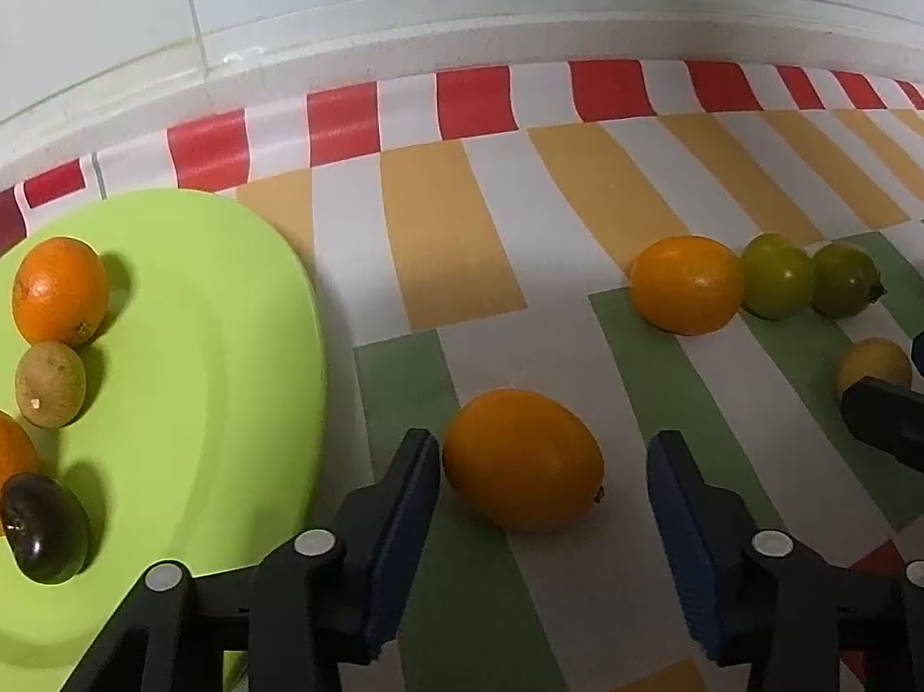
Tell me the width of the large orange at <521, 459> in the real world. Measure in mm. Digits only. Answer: 37
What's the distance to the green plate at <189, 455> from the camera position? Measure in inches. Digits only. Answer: 4.8
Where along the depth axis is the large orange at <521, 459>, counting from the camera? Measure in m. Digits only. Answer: 0.112
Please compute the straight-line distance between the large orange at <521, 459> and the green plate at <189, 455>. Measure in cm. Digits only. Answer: 9.7
